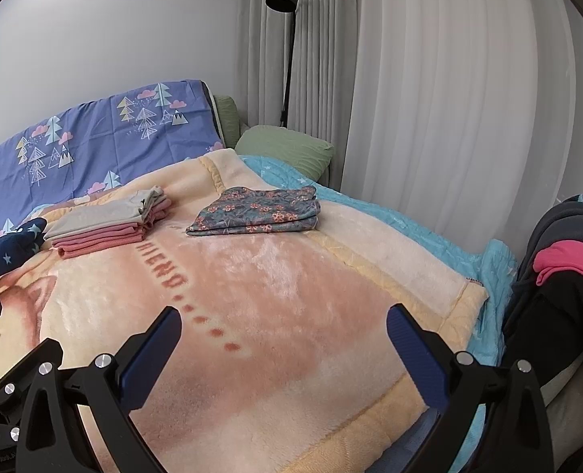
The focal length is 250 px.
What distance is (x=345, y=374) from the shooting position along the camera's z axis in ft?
0.62

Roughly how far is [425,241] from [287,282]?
33.2cm

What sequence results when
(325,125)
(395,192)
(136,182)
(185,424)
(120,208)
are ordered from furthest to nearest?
(325,125) > (395,192) > (136,182) > (120,208) > (185,424)

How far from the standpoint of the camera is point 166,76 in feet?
3.45

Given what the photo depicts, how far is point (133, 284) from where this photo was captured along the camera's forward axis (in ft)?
0.86

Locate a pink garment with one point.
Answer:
[571,263]

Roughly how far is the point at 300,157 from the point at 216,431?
2.668 ft

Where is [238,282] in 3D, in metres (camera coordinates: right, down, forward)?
(-0.059, 0.052, 0.269)

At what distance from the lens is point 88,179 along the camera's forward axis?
771 mm

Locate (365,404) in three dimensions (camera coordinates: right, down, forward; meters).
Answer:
(0.064, 0.142, 0.166)

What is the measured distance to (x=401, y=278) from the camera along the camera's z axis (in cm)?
29.7

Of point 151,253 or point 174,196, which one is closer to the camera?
point 151,253

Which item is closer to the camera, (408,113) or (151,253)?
(151,253)

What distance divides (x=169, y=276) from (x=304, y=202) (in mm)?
236

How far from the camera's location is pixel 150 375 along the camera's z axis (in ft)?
0.21

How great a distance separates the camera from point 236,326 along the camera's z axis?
22.2cm

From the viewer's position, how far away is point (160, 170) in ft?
2.06

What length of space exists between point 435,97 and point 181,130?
1.06 meters
